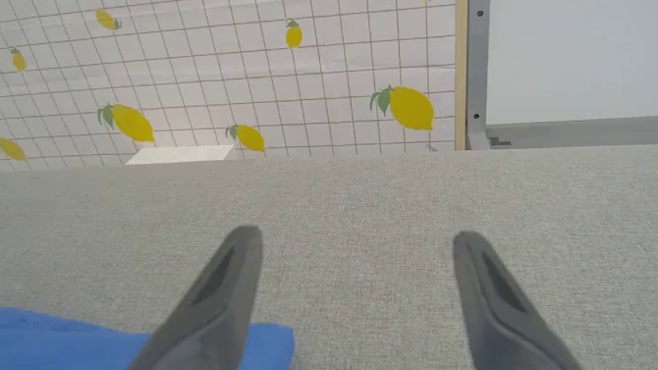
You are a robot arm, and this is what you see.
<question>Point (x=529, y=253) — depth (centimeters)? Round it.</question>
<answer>29 centimeters</answer>
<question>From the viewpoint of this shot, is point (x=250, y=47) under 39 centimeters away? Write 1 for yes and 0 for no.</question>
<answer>0</answer>
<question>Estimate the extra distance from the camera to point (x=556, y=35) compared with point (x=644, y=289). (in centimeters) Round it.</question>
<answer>72 centimeters</answer>
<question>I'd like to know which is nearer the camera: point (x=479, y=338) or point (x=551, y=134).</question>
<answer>point (x=479, y=338)</answer>
